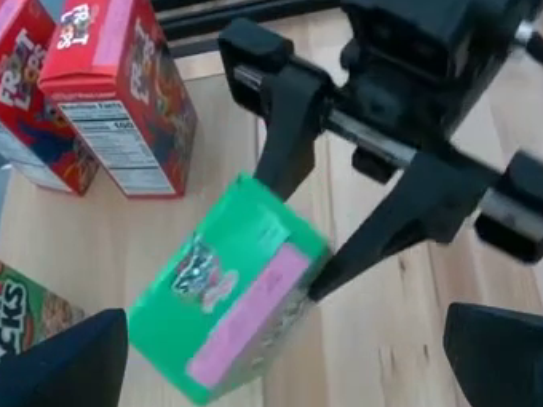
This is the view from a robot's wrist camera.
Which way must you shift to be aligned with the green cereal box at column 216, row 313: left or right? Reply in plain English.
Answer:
The lateral correction needed for the green cereal box at column 216, row 313 is to the left.
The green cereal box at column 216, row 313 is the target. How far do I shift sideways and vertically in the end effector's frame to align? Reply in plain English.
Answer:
Aligning the claw with the green cereal box at column 216, row 313 in the tool frame takes 0.7 inches left and 1.1 inches down.
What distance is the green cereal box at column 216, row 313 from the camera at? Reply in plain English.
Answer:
The distance from the camera to the green cereal box at column 216, row 313 is 6.9 inches.
